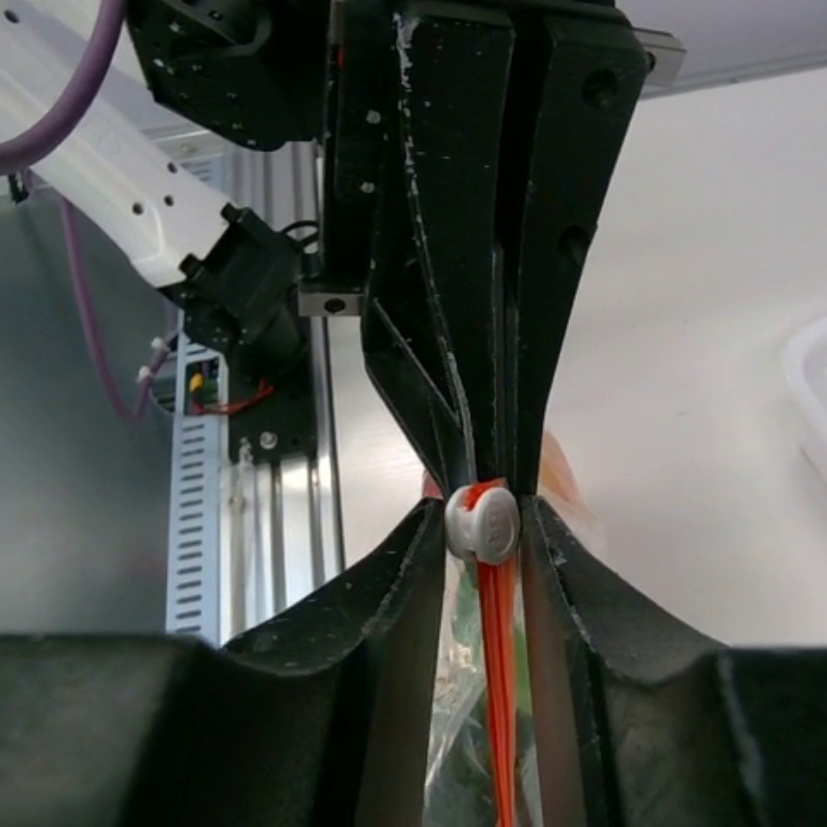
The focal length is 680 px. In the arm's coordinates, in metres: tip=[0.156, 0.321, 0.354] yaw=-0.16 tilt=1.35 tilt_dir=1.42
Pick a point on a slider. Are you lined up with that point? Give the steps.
Slider: at (483, 522)
Going straight down, the gripper lands at: (480, 510)
Gap right in the image ≈ 0.001 m
Gap up in the image ≈ -0.006 m
Image right, in the arm's axes = (cos(yaw), sin(yaw)) = (cos(-0.16), sin(-0.16)) = (0.987, -0.159)
Image up, in the arm's axes = (-sin(yaw), cos(yaw)) = (0.159, 0.987)
Move = gap right * image right + gap up * image up = 0.001 * (0.987, -0.159) + (-0.006) * (0.159, 0.987) = (0.000, -0.006) m
New position = tip + move = (0.156, 0.321) + (0.000, -0.006) = (0.156, 0.315) m
Length of the move = sqrt(0.000^2 + (-0.006)^2) = 0.006 m
Lined up (within 0.02 m)? 0.006 < 0.02, so yes
